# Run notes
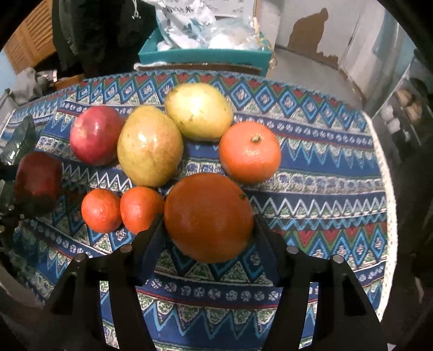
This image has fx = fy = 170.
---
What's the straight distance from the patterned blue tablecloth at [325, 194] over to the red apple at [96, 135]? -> 10.4 in
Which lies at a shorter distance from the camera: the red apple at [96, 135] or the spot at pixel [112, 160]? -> the red apple at [96, 135]
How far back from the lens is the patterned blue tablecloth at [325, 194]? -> 6.6 in
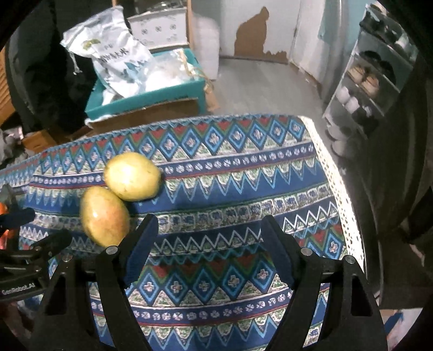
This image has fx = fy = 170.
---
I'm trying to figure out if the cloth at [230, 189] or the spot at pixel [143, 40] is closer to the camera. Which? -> the cloth at [230, 189]
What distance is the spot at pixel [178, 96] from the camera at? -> 15.9 in
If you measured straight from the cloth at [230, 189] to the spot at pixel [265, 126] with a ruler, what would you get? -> 4.9 in
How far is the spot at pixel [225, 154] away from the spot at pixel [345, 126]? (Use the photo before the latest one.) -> 8.3 in
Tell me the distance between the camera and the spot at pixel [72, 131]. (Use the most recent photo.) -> 24.7 in
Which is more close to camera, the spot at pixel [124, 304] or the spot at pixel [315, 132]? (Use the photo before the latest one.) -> the spot at pixel [124, 304]
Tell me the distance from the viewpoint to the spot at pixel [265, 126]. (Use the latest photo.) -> 10.2 in
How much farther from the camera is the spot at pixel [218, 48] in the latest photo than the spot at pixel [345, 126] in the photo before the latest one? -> 24.0 in
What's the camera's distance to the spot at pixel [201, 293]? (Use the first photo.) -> 5.0 in
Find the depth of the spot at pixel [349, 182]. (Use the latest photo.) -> 23.6 in
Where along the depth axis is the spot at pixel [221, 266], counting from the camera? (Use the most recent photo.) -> 7.2 in
